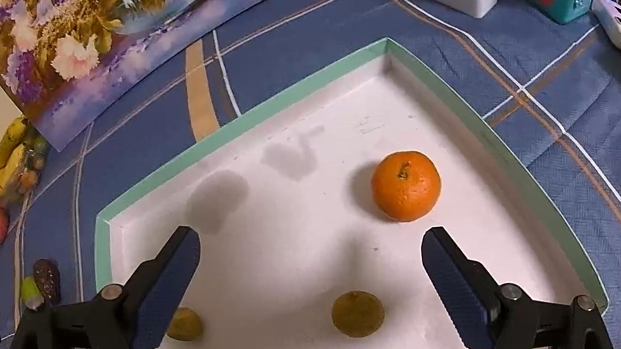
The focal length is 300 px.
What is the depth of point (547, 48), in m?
0.190
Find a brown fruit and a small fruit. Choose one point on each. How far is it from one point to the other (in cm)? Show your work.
Brown fruit: pixel (186, 326), depth ≈ 15.5 cm
Small fruit: pixel (406, 181), depth ≈ 14.8 cm
Gap across the image ≈ 16.0 cm
Depth gap = 15.5 - 14.8 = 0.7 cm
Straight-line distance = sqrt(gap across the image^2 + depth gap^2) = sqrt(16.0^2 + 0.7^2) = 16.0 cm
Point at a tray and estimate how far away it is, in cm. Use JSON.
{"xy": [273, 192], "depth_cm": 20.8}
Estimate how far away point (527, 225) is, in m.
0.138
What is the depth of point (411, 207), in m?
0.147
